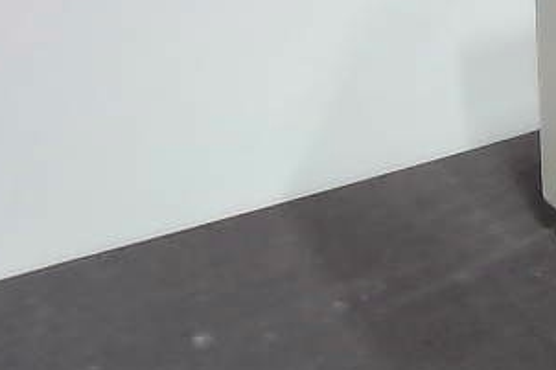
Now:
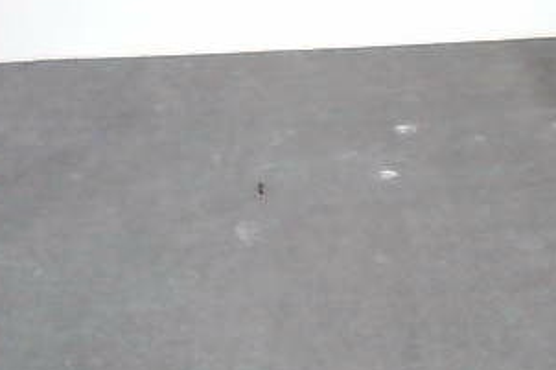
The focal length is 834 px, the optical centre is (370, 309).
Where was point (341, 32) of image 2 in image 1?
[125, 230]
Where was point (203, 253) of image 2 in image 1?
out of view
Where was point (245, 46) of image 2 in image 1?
[34, 264]
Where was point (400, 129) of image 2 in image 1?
[198, 341]
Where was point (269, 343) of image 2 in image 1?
out of view
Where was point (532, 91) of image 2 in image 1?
[311, 265]
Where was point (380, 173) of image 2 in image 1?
out of view
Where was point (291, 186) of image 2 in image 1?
out of view
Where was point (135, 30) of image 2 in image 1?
out of view
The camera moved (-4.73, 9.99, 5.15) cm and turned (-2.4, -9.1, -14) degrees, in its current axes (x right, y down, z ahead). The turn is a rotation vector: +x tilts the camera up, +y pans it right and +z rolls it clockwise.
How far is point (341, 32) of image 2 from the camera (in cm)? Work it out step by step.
Same point in image 1: (125, 230)
Lens distortion: small
Corrected for the turn = (125, 230) rotated by (2.4, 9.1, 14) degrees = (291, 158)
Disparity in y = 158 - 32 = 126 px
Pixels from centre = 158 - 309 = -151 px
Depth = (focal length × move down - pixels from centre × move ahead) / disparity = (834 × 9.99 - (-151) × 5.15) / 126 = (8331.66 - (-777.65)) / 126 = 9109.31 / 126 = 72.3 cm
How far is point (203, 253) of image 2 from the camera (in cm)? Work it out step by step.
Same point in image 1: out of view, so can't triangulate
Depth ≈ 42.7 cm
